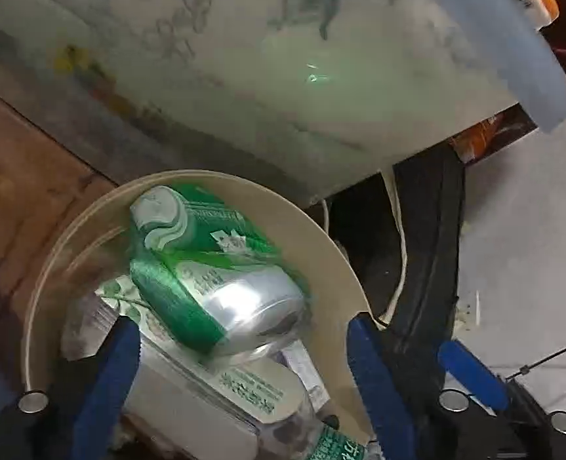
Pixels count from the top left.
Of the point at (401, 251) and the large translucent storage box near (229, 35), the one in front from the camera's view is the large translucent storage box near (229, 35).
Of the round cream bin near (46, 283) and the point at (279, 382), the camera is farther from the point at (279, 382).
From where the picture was taken, the crushed green can near (229, 290) is about 18.8 cm away.
From the look of it, the point at (412, 279) is 60.5 cm from the camera.
The point at (343, 61) has a depth from the camera of 21.9 cm.
The point at (429, 442) has a depth from the camera of 7.0 cm.
